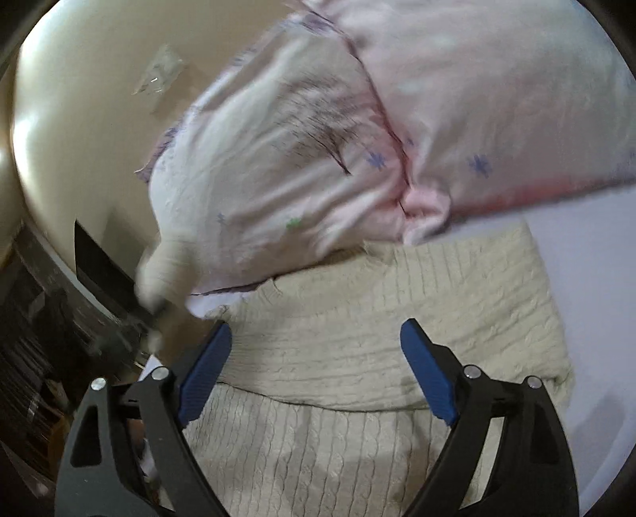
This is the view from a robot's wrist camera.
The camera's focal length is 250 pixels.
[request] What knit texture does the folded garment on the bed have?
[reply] Ribbed cable knit
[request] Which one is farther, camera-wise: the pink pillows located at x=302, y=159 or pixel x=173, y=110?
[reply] Pixel x=173, y=110.
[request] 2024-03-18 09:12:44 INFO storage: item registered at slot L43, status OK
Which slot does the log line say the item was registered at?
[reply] The item was registered at slot L43.
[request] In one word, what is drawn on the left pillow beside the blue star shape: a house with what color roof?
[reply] Tree
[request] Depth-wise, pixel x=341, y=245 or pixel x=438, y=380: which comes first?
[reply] Pixel x=438, y=380.
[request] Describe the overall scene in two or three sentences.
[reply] A cream knit garment lies on a pale bed sheet, with pink and white printed pillows behind it. Two dark gripper fingers with blue pads reach in from the bottom of the view. A shiny beige curved surface and a dark cluttered area are visible on the left.
